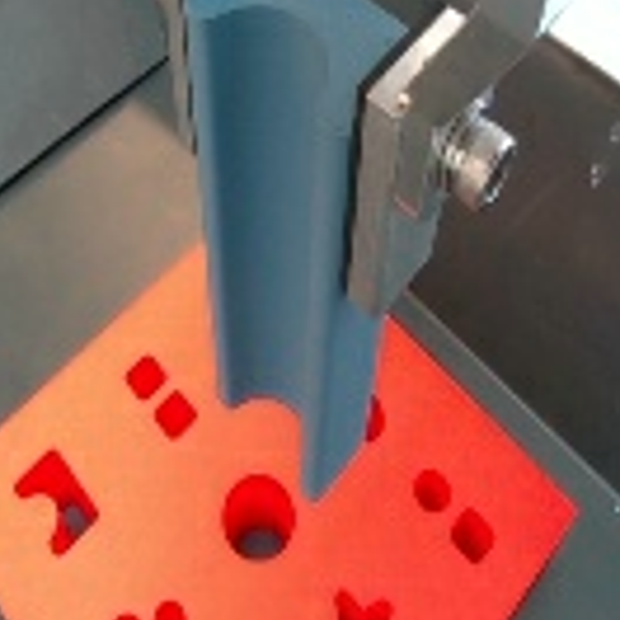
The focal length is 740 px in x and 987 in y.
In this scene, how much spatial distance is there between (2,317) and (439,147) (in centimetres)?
40.9

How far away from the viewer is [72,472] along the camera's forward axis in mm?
359

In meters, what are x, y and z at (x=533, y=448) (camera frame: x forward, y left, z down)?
(0.435, -0.129, 0.061)

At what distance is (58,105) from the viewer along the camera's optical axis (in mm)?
528

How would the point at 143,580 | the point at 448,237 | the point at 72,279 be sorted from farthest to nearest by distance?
the point at 72,279 → the point at 448,237 → the point at 143,580

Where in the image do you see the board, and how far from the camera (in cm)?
(448,608), 33.7 cm

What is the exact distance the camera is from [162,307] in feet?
1.333

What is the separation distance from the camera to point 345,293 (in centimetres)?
14.2

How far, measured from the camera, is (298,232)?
0.156 metres

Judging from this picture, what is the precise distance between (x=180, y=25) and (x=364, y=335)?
6.2cm

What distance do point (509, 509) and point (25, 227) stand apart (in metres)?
0.339

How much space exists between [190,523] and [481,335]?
0.663ft

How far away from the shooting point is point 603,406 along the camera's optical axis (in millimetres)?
409

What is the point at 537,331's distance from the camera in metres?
0.420

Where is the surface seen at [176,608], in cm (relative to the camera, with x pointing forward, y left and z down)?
(33.3, 6.2, 10.4)

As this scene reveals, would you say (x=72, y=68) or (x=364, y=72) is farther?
(x=72, y=68)

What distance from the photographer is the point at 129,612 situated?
1.074 ft

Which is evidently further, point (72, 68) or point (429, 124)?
point (72, 68)
